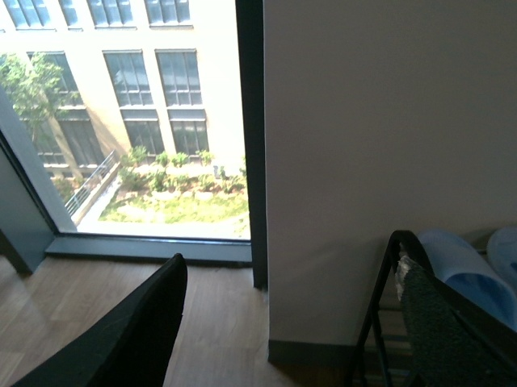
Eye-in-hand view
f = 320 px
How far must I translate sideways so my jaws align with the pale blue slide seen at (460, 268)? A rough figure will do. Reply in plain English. Maybe 252 mm to the right.
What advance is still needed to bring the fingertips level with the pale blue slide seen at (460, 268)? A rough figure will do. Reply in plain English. Roughly 232 mm ahead of the tips.
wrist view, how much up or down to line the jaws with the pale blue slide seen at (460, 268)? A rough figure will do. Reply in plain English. Move 214 mm down.
